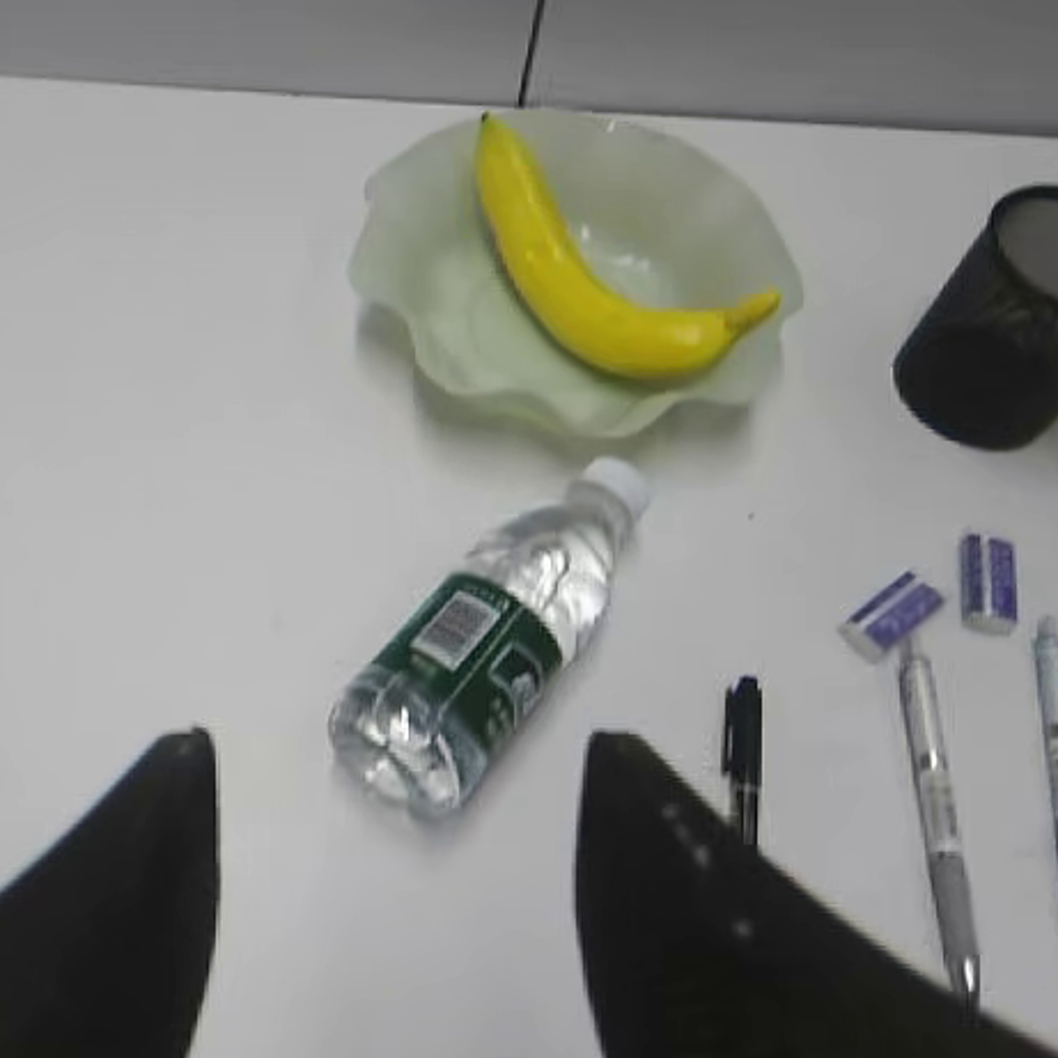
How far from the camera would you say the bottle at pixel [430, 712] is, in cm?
Looks like 40.6 centimeters.
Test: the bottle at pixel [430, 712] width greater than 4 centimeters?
yep
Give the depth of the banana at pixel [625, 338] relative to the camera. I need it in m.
The camera is 0.537 meters from the banana at pixel [625, 338].
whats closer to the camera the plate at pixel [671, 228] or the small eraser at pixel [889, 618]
the small eraser
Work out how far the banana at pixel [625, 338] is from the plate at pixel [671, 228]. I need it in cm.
They're about 10.0 centimeters apart.
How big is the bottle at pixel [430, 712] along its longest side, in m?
around 0.177 meters
